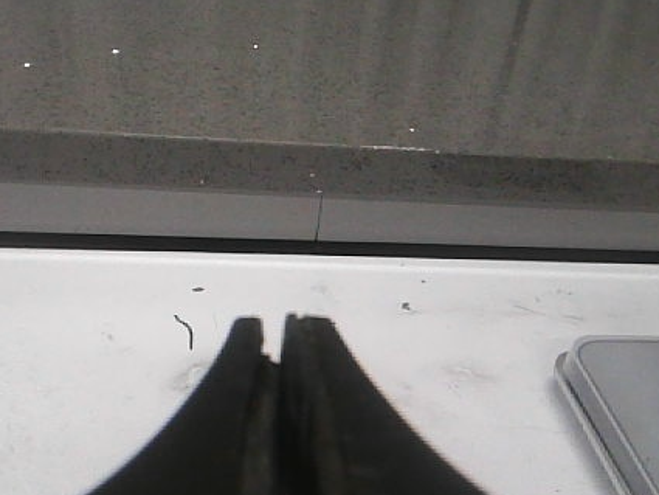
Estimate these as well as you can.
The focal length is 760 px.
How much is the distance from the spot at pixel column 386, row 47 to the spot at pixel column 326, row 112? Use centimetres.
17.2 cm
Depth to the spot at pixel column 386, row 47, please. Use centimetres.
70.6 cm
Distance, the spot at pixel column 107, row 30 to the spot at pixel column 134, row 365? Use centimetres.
34.2 cm
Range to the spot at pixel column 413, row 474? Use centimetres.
7.7 cm
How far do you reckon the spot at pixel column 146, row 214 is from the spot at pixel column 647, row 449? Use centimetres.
34.6 cm
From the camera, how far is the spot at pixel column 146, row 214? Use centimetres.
54.2 cm
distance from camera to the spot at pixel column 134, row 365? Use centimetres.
45.9 cm
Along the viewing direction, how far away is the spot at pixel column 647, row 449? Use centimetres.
40.7 cm
